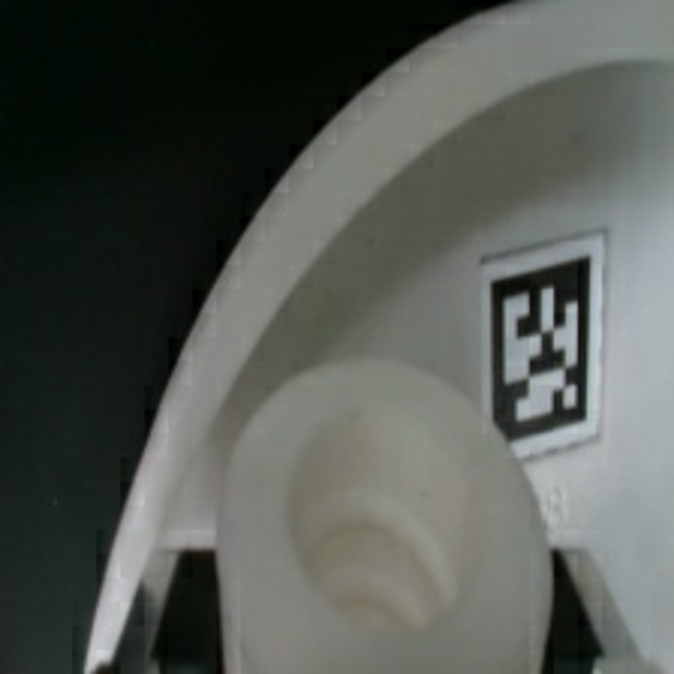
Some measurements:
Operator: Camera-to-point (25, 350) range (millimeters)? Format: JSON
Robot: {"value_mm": 88}
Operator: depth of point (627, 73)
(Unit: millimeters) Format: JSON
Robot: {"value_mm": 85}
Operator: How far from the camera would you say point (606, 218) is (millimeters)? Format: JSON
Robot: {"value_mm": 93}
